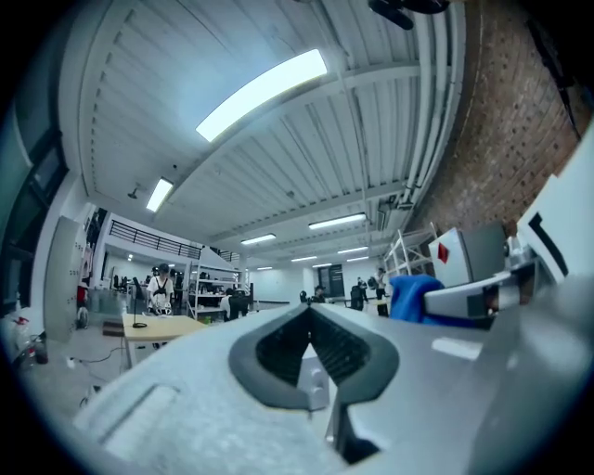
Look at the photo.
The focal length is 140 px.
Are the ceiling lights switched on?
Yes, the ceiling lights are on.

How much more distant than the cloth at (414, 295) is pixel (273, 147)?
approximately 4.4 feet

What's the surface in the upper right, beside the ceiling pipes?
A brick wall

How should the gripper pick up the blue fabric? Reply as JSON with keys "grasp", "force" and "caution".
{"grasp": "pinch a loose fold from above", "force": "light but firm enough not to slip", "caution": "lift slowly so it doesn't snag on the items next to it"}

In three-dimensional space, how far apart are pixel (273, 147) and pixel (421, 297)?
approximately 6.0 feet

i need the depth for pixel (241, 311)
approximately 8.8 feet

